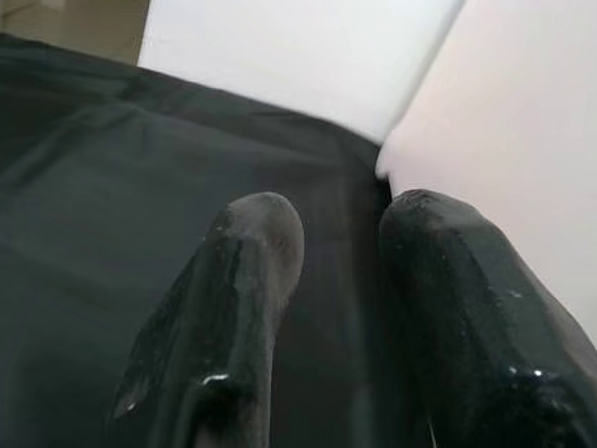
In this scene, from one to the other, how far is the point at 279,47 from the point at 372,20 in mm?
94

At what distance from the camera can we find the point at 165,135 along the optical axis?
43.8cm

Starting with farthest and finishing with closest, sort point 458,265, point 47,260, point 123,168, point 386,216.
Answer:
point 123,168 > point 47,260 > point 386,216 > point 458,265

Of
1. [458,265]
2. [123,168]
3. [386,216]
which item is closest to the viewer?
[458,265]

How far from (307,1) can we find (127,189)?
0.26m

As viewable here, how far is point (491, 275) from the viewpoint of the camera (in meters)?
0.07

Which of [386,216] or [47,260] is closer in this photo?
[386,216]

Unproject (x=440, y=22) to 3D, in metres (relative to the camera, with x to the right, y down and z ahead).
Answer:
(0.136, -0.193, 0.496)

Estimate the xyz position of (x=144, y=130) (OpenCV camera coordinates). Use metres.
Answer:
(-0.127, -0.077, 0.431)

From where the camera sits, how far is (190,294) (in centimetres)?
6.7

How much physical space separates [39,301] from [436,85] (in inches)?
15.55

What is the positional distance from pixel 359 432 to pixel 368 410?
0.049 ft

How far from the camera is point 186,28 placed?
1.660 feet

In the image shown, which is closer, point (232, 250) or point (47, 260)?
point (232, 250)

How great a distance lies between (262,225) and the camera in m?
0.08

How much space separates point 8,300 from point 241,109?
0.31 m

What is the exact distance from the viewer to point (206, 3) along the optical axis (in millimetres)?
494

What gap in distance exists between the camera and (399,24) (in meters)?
0.50

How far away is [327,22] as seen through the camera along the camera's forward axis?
1.641 ft

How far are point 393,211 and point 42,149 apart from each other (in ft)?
1.12

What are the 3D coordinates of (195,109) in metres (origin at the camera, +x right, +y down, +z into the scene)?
(-0.094, -0.105, 0.480)

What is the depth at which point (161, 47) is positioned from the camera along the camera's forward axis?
1.694ft

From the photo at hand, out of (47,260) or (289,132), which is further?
(289,132)
